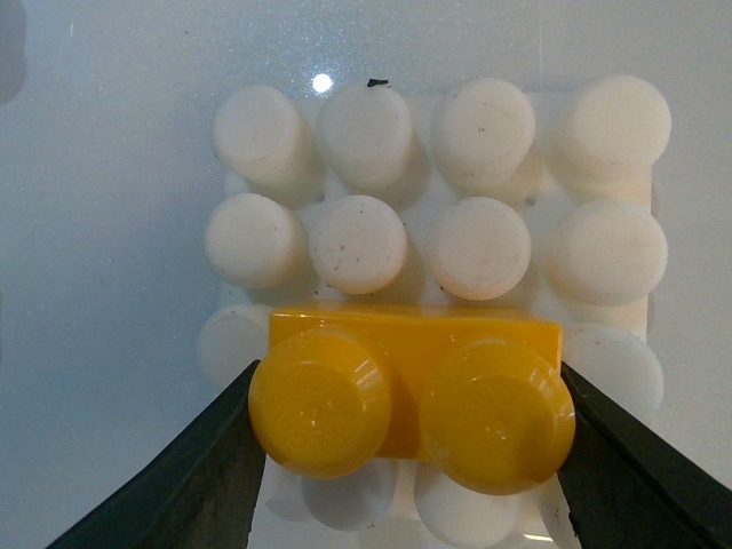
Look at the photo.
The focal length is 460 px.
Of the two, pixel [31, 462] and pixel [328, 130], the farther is pixel [31, 462].
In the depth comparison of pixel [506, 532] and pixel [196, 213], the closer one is pixel [506, 532].
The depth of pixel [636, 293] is 10.1 cm.
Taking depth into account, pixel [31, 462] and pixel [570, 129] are 21.1 cm apart.
